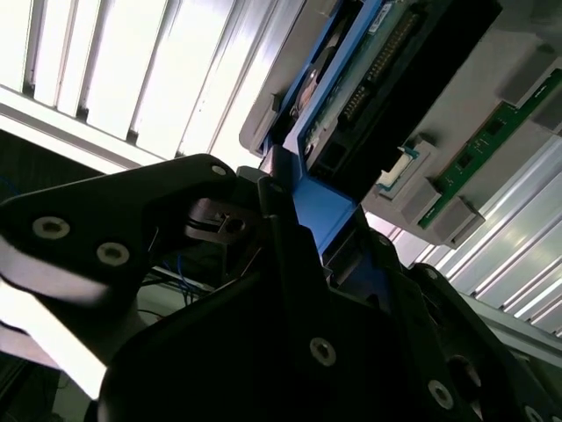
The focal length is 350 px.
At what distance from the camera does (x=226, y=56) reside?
0.242 meters

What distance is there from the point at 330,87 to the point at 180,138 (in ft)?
0.555

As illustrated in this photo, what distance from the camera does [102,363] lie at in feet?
0.191

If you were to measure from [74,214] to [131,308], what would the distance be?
0.074 ft

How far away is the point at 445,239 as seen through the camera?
28.4 cm

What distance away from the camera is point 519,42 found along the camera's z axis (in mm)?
226

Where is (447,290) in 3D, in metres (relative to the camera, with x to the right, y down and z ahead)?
(0.055, 0.027, 0.113)

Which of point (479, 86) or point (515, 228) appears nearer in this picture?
point (479, 86)

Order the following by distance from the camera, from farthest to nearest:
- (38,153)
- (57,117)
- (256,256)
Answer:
(38,153), (57,117), (256,256)

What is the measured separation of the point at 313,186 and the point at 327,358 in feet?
0.217

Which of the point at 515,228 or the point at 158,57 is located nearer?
the point at 158,57

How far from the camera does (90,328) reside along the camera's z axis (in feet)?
0.206

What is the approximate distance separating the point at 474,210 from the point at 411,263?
0.082 m

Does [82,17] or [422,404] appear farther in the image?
[82,17]

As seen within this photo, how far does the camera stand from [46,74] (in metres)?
0.251

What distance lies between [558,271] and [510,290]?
45 mm

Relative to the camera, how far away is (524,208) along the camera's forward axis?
0.299 metres

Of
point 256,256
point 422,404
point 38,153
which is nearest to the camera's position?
point 422,404

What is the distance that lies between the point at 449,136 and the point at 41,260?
0.270 metres

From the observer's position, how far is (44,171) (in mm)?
1216

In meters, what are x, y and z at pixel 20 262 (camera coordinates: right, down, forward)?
(-0.046, 0.009, 0.061)

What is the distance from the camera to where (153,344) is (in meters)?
0.059

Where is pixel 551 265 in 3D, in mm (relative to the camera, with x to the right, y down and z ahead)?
(262, 55, 332)
